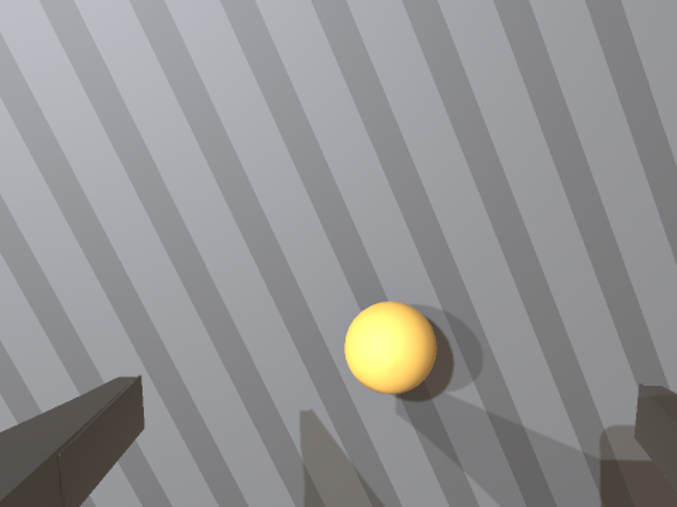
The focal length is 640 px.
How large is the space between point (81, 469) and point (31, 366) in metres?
0.116

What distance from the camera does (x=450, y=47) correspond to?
18.1cm

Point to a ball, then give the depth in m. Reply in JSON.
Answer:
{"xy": [391, 347], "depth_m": 0.173}

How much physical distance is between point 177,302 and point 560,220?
12.1 centimetres

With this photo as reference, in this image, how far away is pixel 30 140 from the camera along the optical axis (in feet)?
0.640

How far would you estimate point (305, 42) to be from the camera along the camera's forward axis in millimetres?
184

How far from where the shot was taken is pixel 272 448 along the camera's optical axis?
21.0cm

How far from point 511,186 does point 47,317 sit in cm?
15.0

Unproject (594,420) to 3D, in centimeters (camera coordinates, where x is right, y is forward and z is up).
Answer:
(8.3, 20.1, -5.4)

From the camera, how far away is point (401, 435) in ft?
0.678

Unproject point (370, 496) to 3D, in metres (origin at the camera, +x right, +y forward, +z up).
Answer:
(0.011, 0.212, -0.081)

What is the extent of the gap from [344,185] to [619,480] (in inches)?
5.22

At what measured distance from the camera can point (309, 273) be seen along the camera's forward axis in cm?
19.8

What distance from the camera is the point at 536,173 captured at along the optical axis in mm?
187

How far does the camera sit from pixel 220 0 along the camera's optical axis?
183mm
